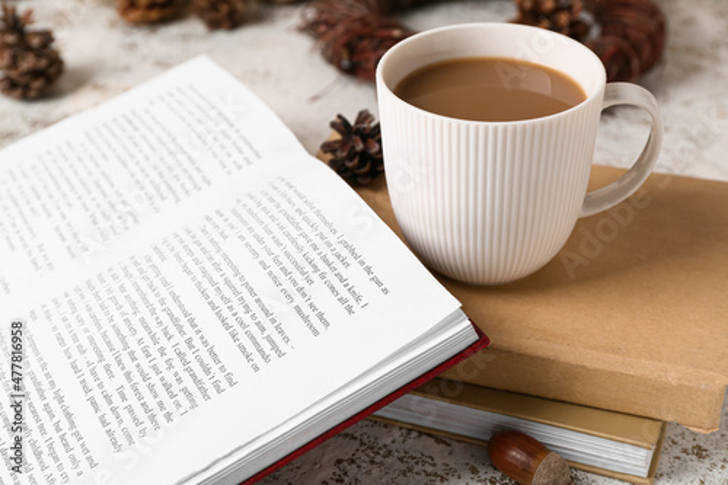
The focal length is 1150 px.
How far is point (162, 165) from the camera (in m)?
0.52
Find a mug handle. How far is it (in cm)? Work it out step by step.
Pixel: (644, 158)
Endpoints: (613, 206), (644, 89)
Span in the image = sqrt((644 - 613)^2 + (206 - 89)^2) = 121 px
Actual span: about 4.9 cm
Distance = focal length * actual span / span in the image = 1150 * 4.9 / 121 = 46.6 cm
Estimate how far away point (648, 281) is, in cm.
45.7
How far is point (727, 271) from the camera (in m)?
0.46
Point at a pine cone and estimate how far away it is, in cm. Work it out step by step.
Pixel: (355, 149)
Endpoints: (358, 112), (358, 184)
Span in the image = 184 - 112 = 72 px
Actual span: about 3.2 cm
Distance = focal length * actual span / span in the image = 1150 * 3.2 / 72 = 51.1 cm
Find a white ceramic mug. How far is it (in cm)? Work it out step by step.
Pixel: (500, 163)
Endpoints: (398, 222), (634, 85)
Span in the image = sqrt((634 - 398)^2 + (222 - 85)^2) = 273 px
Actual span: about 10.3 cm
Distance = focal length * actual span / span in the image = 1150 * 10.3 / 273 = 43.4 cm
